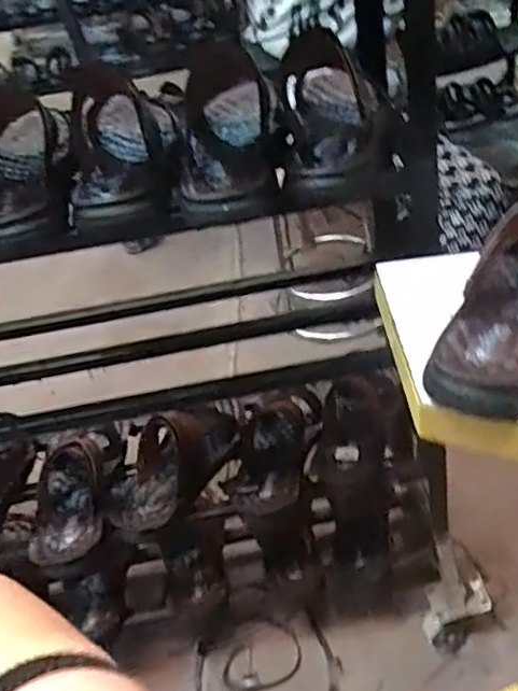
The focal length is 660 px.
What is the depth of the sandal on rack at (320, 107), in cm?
69.0
